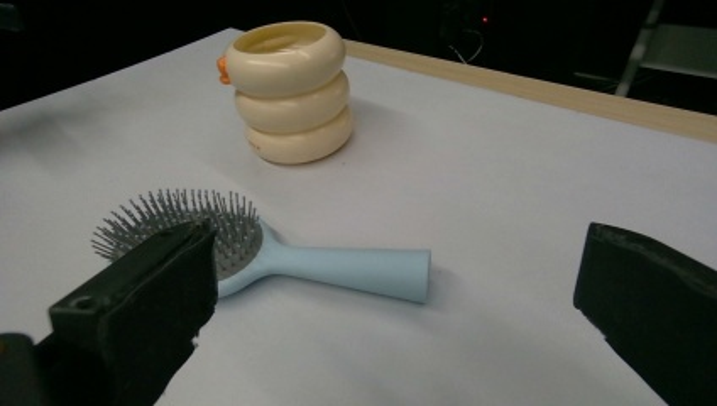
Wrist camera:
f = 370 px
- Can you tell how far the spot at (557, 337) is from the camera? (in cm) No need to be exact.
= 20
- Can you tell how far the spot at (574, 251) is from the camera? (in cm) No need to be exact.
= 24
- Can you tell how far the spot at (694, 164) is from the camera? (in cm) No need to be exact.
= 29
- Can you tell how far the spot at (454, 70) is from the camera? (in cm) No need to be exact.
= 50
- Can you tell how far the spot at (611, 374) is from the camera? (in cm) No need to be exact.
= 18
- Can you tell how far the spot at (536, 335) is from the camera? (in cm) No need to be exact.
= 20
